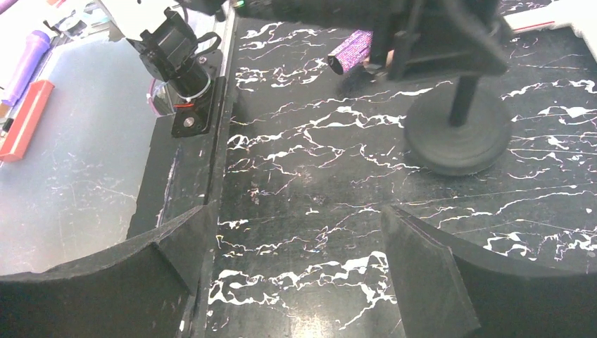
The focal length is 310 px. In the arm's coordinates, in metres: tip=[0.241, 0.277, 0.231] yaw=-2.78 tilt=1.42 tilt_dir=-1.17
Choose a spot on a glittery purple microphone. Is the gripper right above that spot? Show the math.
Glittery purple microphone: at (349, 55)
Going straight down, the gripper lands at: (346, 288)
Gap right in the image ~ 0.039 m
Gap up in the image ~ 0.300 m
Image right, in the arm's axes = (cos(yaw), sin(yaw)) = (cos(-2.78), sin(-2.78)) = (-0.935, -0.354)
Image up, in the arm's axes = (-sin(yaw), cos(yaw)) = (0.354, -0.935)
Move = gap right * image right + gap up * image up = 0.039 * (-0.935, -0.354) + 0.300 * (0.354, -0.935) = (0.070, -0.294) m
Target = tip + move = (0.241, 0.277) + (0.070, -0.294) = (0.311, -0.017) m
Length of the move = sqrt(0.070**2 + (-0.294)**2) = 0.302 m
Lined up (within 0.02 m)? 0.302 >= 0.02, so no
